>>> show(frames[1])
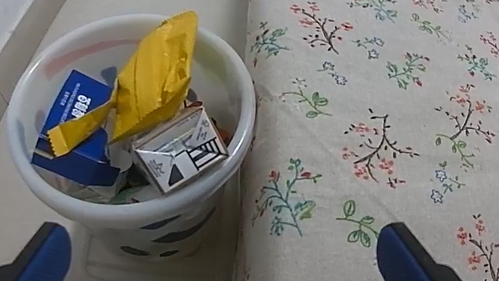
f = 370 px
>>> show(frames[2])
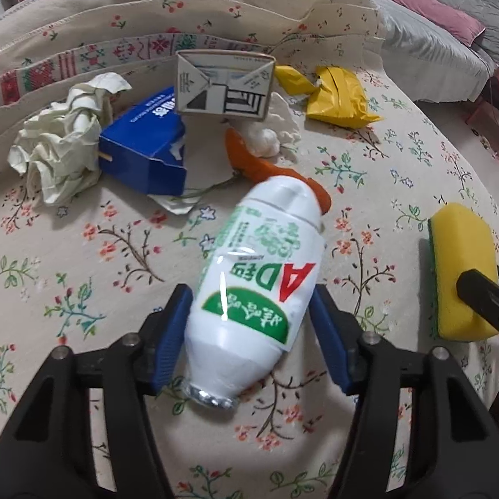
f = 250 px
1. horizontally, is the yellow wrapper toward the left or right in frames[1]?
Left
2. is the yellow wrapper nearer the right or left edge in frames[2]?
Right
